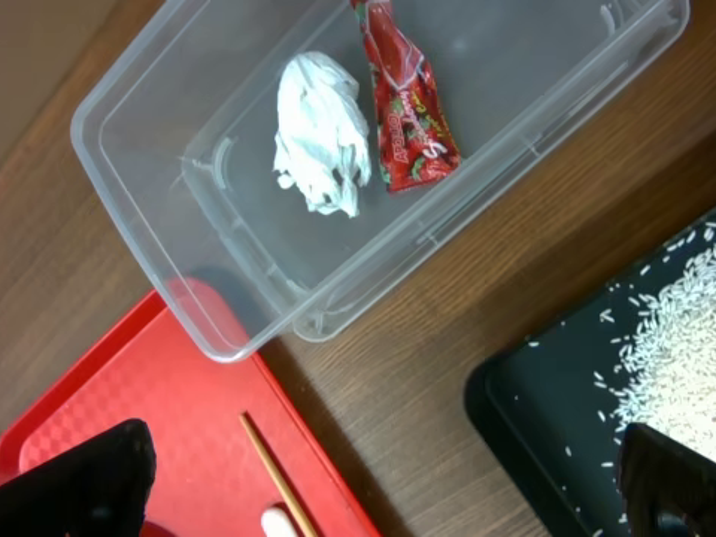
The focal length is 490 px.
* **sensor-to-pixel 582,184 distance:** 29 cm
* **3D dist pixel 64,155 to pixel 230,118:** 18 cm
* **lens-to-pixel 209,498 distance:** 38 cm
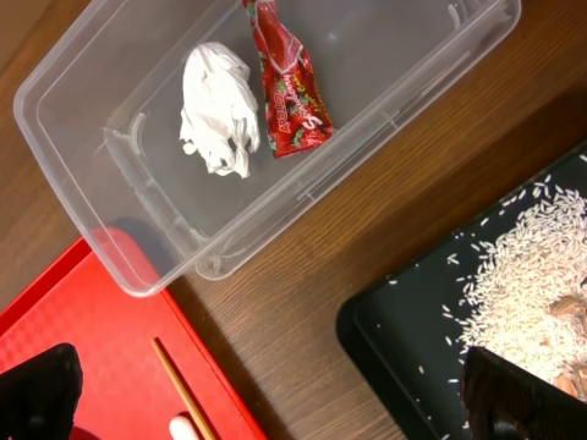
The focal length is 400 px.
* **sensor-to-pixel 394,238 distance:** 31 cm
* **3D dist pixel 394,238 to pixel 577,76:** 17 cm
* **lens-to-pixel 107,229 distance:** 27 cm
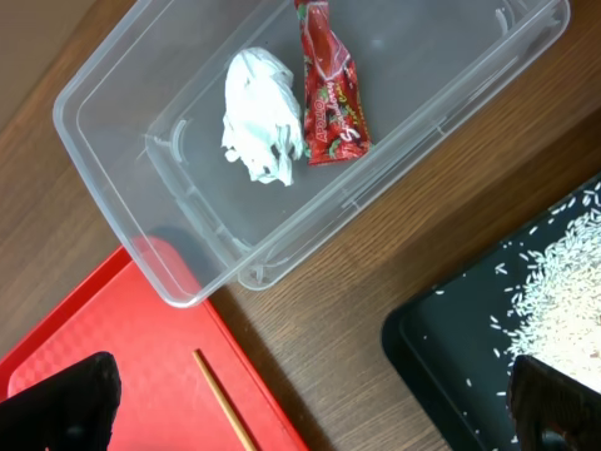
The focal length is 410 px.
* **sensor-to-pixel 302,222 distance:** 24 cm
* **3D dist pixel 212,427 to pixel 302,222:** 24 cm
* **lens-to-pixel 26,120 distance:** 45 cm
